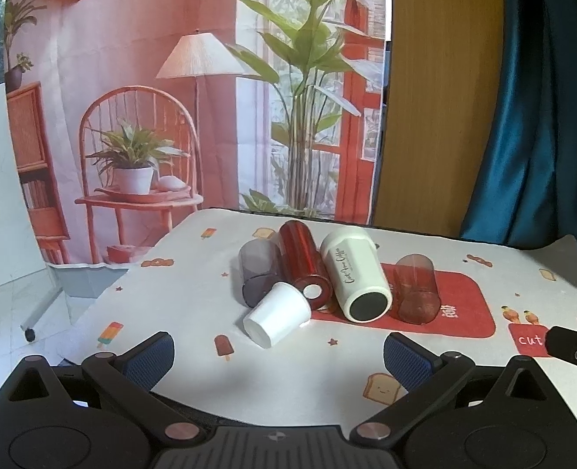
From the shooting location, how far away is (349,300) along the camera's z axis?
0.41 m

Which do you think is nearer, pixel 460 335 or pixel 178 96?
pixel 460 335

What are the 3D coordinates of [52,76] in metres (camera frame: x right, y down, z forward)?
(-0.724, -0.512, 0.731)

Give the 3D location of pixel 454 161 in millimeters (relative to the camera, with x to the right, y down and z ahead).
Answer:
(389, -177, 685)

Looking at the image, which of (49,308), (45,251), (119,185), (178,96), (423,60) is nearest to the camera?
(423,60)

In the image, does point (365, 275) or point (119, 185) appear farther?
point (119, 185)

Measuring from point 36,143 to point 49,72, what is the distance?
25.0 centimetres

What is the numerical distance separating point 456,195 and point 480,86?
26.9 centimetres

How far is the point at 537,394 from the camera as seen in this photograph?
0.207 ft

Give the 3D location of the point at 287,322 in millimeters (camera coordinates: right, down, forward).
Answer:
(-1, 107, 388)

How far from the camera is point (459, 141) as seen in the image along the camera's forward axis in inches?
25.87

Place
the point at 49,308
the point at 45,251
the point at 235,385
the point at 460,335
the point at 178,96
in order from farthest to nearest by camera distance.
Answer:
1. the point at 49,308
2. the point at 45,251
3. the point at 178,96
4. the point at 460,335
5. the point at 235,385

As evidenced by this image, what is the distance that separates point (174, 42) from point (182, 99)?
168mm

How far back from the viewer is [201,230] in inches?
26.82

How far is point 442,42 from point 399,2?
0.16m

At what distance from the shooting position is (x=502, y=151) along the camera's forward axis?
56.5 centimetres

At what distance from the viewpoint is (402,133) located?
77.7 cm

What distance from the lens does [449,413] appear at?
0.06m

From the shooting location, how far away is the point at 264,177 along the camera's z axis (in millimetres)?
911

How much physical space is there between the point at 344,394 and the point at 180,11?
917 millimetres

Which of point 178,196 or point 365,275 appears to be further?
point 178,196

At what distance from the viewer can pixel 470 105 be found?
605 mm

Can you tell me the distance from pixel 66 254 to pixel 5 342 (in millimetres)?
485
